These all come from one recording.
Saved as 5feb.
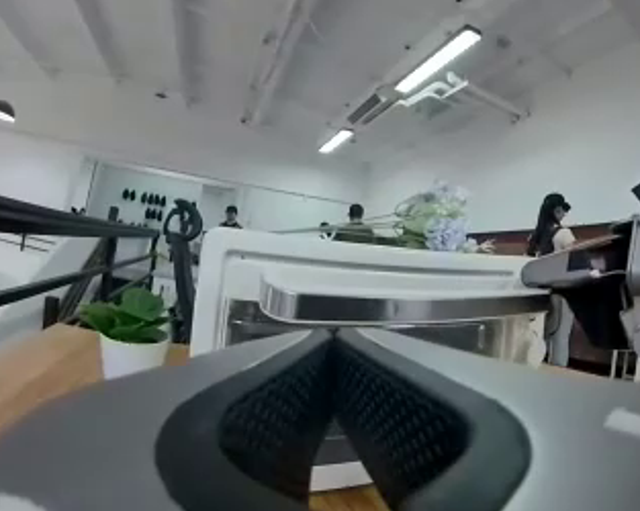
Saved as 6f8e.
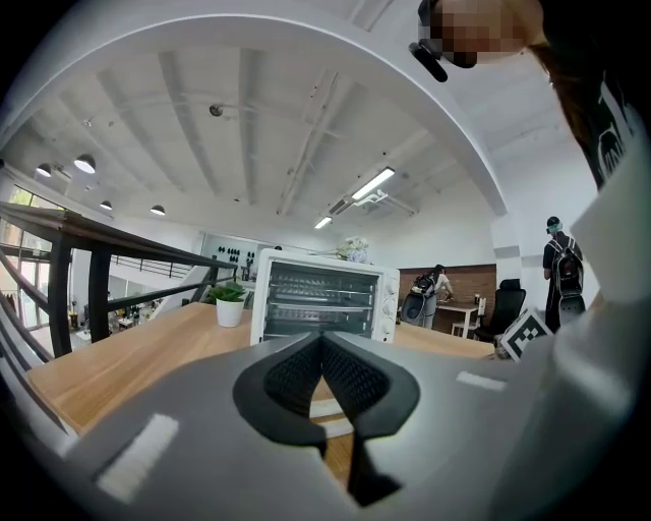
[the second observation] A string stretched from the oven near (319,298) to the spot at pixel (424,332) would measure 0.6m.
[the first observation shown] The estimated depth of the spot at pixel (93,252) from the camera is 4.8m.
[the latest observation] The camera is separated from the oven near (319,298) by 0.4m.
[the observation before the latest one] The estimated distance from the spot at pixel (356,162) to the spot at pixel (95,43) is 5.5m.
